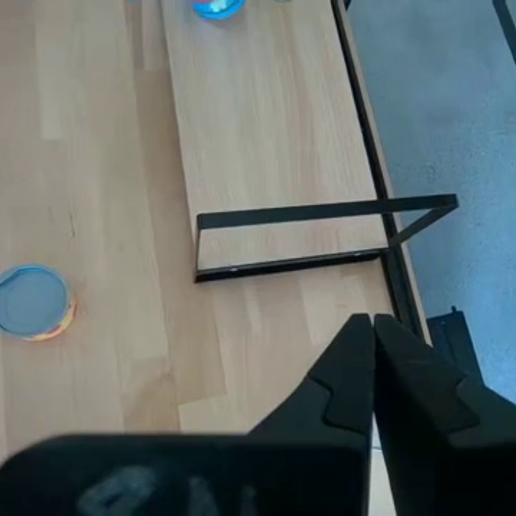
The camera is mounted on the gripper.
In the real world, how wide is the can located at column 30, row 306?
I'd say 6.9 cm.
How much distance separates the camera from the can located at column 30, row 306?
Depth: 40.0 cm.
